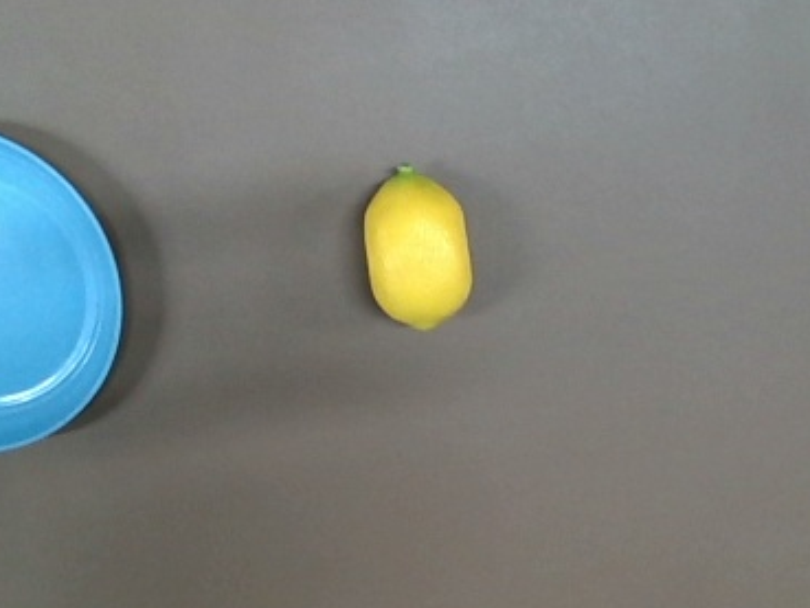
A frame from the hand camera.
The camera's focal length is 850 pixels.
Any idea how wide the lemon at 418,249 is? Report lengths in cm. 5.8 centimetres or so.
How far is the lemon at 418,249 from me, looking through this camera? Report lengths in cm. Depth: 46.0 centimetres.
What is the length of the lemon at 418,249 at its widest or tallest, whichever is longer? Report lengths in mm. Looks like 95 millimetres.
